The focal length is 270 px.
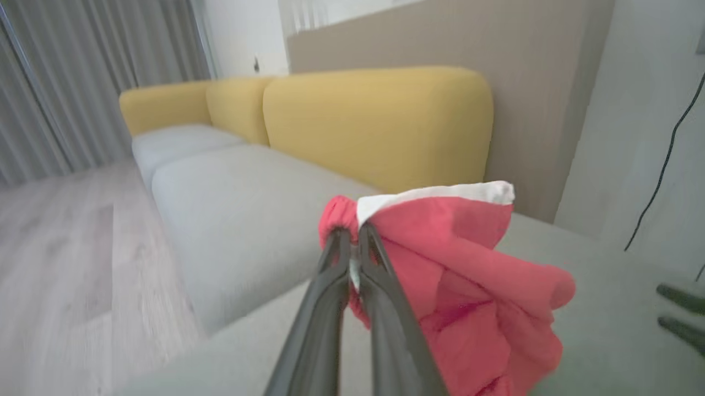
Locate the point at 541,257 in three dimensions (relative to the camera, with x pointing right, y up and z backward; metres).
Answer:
(0.338, -0.086, -0.477)

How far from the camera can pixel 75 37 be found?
2.305 meters

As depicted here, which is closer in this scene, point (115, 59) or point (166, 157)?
point (166, 157)

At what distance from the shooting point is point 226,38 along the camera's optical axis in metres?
2.365

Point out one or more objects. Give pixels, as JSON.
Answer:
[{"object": "garment", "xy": [468, 264]}]

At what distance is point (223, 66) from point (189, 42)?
69.1cm

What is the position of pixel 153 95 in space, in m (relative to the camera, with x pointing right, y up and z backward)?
(-1.641, 0.942, -2.151)

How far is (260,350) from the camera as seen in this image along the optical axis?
1.155 ft

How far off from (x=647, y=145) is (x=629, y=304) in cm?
72.0

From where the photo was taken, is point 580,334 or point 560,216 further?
point 560,216

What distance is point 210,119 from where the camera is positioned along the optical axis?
2415mm

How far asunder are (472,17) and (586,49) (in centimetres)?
32.5

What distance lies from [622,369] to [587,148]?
0.873 meters

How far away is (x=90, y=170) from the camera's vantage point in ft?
8.360

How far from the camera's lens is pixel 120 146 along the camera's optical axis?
9.173 ft

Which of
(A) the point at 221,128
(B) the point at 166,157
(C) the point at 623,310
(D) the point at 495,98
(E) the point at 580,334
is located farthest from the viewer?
(A) the point at 221,128

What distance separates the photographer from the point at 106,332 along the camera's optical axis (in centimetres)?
85.0

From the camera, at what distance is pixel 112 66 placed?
255.2 cm
